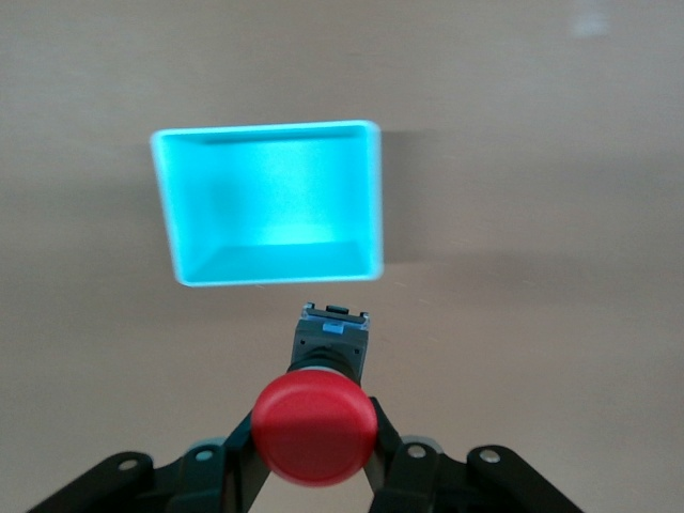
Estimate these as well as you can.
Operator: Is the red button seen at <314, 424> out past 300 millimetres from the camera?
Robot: No
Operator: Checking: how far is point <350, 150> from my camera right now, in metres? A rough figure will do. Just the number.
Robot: 0.33
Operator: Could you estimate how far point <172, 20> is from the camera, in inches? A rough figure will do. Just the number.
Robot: 12
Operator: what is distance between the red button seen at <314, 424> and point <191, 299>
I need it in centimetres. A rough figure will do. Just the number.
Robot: 28
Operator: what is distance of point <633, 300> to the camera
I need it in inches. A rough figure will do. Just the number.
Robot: 15
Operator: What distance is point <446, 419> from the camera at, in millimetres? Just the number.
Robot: 414
